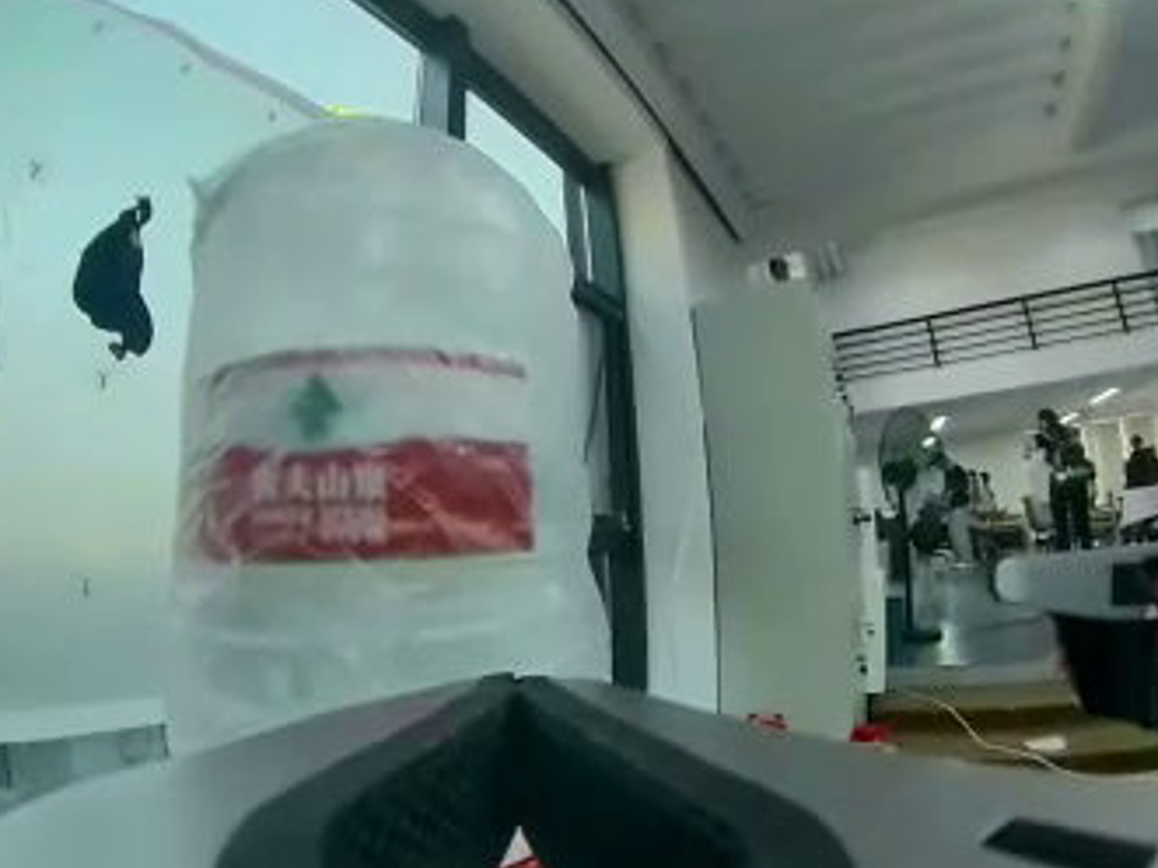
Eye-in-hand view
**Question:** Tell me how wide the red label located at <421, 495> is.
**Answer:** 5.1 cm

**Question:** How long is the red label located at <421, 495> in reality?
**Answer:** 16.6 cm

